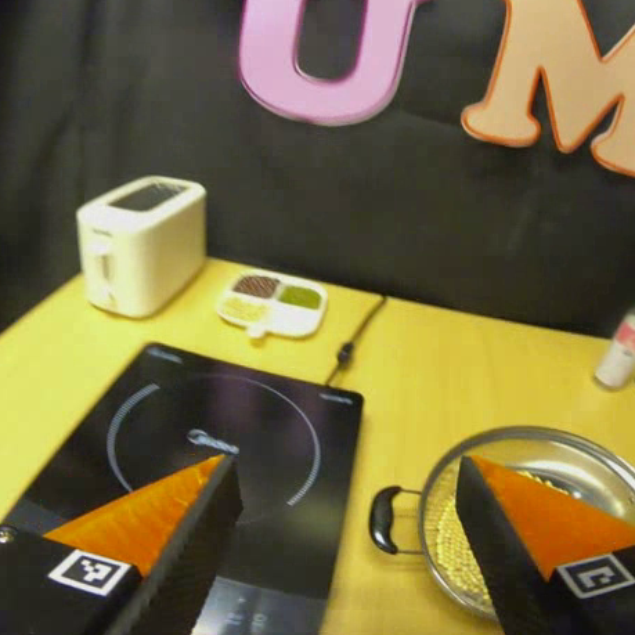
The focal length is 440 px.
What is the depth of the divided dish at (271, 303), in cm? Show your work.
True size: about 16.5 cm
Edges: (217, 305), (325, 305)
Size in pixels = 325 - 217 = 108 px
Distance from the camera = focal length * true size / size in pixels = 440 * 16.5 / 108 = 67.2 cm
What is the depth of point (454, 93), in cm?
55.5
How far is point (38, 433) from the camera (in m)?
0.352
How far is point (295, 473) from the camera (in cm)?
35.4
